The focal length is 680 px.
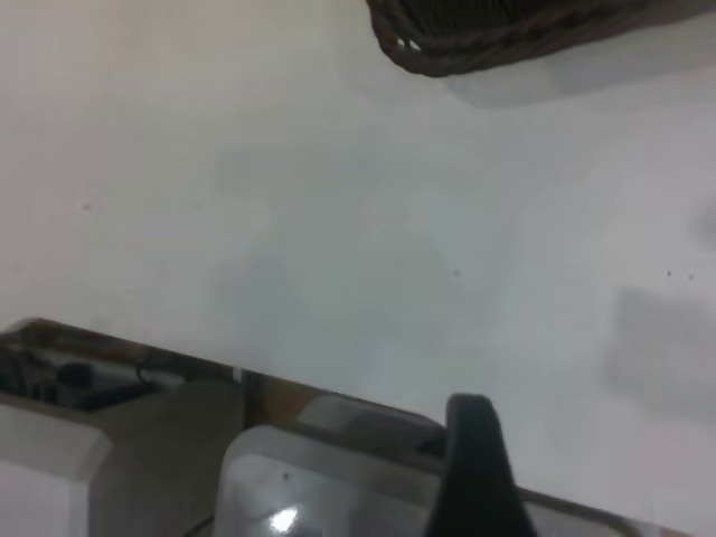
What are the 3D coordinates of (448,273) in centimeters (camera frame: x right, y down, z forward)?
(5.5, 0.0, 39.0)

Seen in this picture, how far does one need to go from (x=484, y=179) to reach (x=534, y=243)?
4.5 centimetres

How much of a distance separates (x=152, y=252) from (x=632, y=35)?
0.330 meters

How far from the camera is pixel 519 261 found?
1.220ft

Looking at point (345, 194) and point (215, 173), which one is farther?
point (215, 173)

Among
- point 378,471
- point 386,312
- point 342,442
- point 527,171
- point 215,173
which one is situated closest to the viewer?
point 527,171

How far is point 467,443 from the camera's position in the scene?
0.106m

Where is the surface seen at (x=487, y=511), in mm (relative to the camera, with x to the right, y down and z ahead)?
(17, 31, 89)

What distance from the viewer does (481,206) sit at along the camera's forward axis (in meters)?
0.380

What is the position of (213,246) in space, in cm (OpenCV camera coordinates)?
(-9.4, -1.9, 45.9)

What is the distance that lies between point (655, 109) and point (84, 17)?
39.2 cm

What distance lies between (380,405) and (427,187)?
0.451 feet

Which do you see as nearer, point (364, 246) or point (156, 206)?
point (364, 246)

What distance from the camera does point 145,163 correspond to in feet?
1.576

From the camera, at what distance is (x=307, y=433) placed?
885 mm

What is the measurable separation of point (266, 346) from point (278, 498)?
46.1 cm

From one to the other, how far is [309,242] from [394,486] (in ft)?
1.459

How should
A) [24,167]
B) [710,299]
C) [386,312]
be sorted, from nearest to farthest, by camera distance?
[710,299], [386,312], [24,167]

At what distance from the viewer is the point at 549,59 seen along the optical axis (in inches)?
14.29

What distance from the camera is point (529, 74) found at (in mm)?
367

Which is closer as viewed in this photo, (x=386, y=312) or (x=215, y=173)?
(x=386, y=312)

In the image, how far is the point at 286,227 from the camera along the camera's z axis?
434 millimetres

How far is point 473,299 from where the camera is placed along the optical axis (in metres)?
0.384
